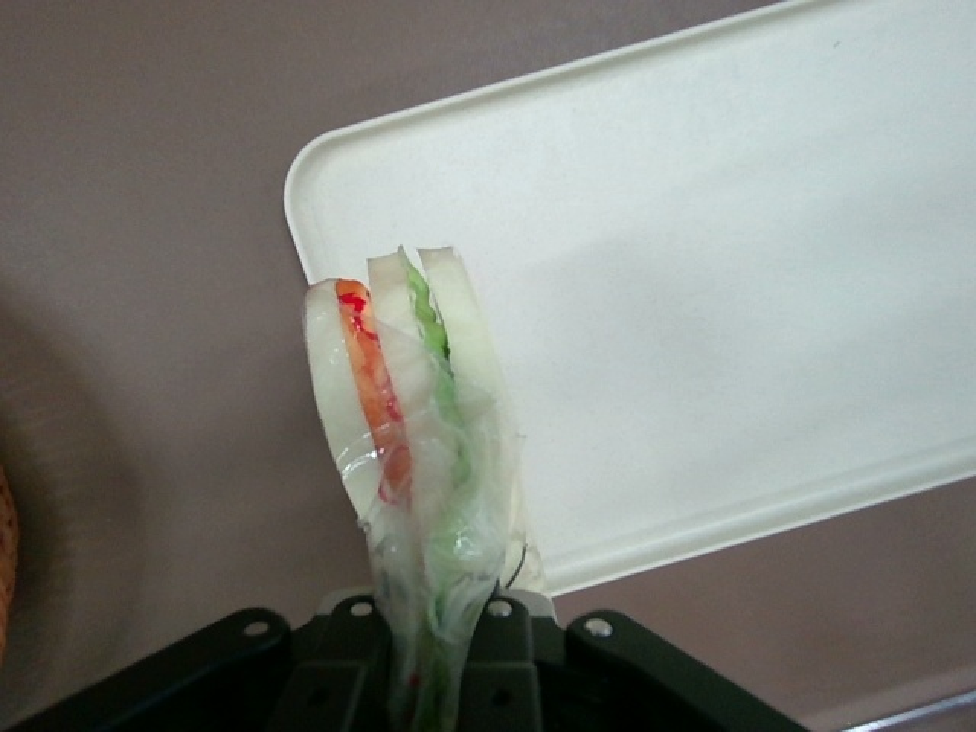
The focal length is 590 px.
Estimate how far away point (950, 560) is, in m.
0.350
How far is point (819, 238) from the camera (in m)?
0.307
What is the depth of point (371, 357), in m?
0.162
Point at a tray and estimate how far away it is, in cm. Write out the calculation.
Location: (709, 224)
Edges: (614, 52), (752, 538)
Size in the image = sqrt((752 - 614)^2 + (538 - 52)^2) = 505 px
Actual size: about 27.1 cm
Depth = focal length * actual size / size in the image = 590 * 27.1 / 505 = 31.7 cm
